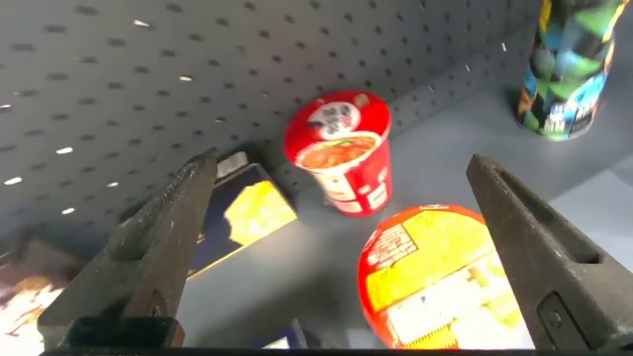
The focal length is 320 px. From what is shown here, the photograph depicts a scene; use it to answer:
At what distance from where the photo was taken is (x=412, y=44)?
1.125 feet

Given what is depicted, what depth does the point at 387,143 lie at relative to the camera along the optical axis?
0.947ft

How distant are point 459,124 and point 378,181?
0.157m

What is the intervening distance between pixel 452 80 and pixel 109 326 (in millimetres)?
417

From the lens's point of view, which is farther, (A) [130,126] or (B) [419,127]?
(B) [419,127]

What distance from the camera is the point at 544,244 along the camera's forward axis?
80 mm

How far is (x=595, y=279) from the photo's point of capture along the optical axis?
7.0 centimetres

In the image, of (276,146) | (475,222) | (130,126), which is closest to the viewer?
(475,222)

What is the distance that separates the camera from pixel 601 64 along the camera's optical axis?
27.5 centimetres

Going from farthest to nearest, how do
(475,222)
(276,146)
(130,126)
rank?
(276,146)
(130,126)
(475,222)

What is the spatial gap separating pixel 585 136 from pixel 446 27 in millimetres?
183

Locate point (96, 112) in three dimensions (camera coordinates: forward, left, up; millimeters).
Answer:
(266, 178, 56)

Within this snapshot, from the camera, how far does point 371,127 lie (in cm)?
29.0

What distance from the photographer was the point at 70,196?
11.90 inches

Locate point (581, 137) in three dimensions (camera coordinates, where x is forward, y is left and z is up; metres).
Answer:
(0.340, -0.275, 0.045)

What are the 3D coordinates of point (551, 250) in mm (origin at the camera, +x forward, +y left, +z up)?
(78, -56, -17)

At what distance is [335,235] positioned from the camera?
35.8 cm

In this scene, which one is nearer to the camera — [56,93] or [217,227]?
[56,93]

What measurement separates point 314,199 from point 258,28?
0.199 meters

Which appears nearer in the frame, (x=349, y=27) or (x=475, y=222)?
(x=475, y=222)

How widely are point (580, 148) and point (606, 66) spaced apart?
0.278 feet

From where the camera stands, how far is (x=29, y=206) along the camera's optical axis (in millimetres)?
292

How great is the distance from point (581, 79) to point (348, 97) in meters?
0.204
